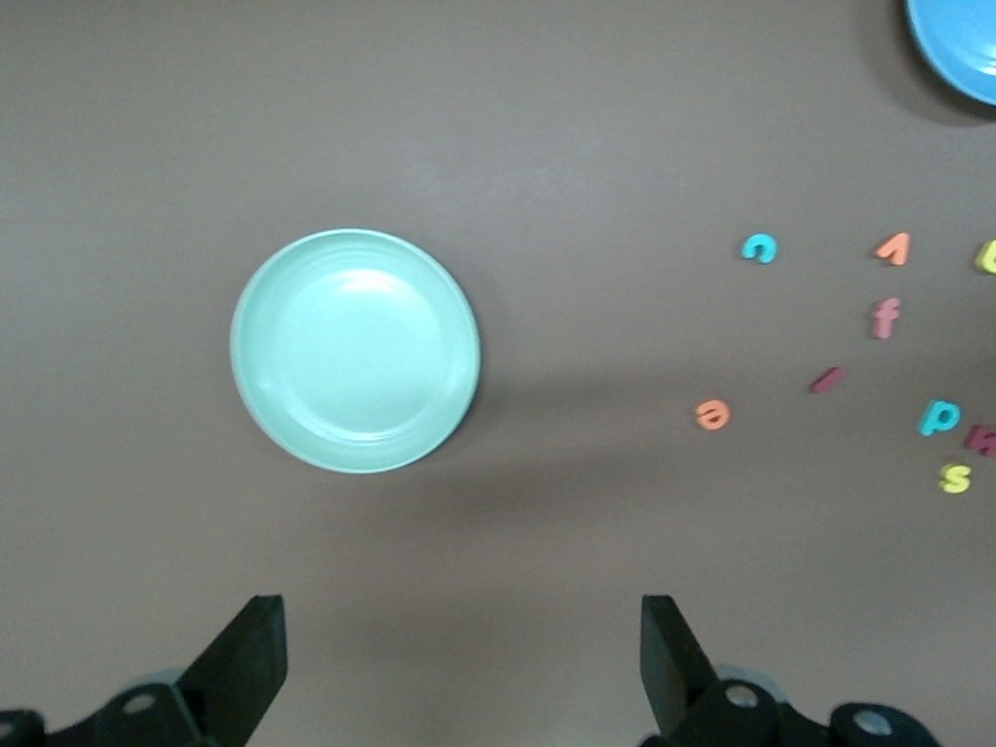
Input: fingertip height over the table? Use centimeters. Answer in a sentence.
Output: The tips are 35.2 cm up.
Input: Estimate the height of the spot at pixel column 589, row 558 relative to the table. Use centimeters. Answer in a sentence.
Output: Its height is 0.0 cm.
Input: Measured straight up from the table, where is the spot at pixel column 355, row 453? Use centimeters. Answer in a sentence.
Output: It's 1.7 cm up.
